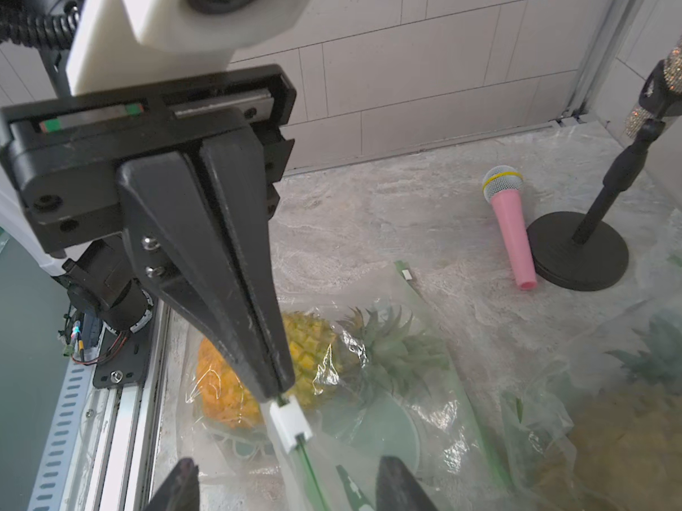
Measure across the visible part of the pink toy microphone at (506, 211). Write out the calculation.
True size: about 16.4 cm
Edges: (500, 165), (517, 285)
Size in the image = sqrt((517 - 500)^2 + (285 - 165)^2) = 121 px
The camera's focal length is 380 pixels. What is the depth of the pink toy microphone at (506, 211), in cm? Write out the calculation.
Distance from the camera = focal length * true size / size in the image = 380 * 16.4 / 121 = 51.5 cm
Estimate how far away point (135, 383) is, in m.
0.500
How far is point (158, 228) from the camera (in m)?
0.122
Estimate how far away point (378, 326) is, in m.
0.440
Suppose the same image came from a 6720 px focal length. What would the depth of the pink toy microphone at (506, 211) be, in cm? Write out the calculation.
Distance from the camera = focal length * true size / size in the image = 6720 * 16.4 / 121 = 910.8 cm
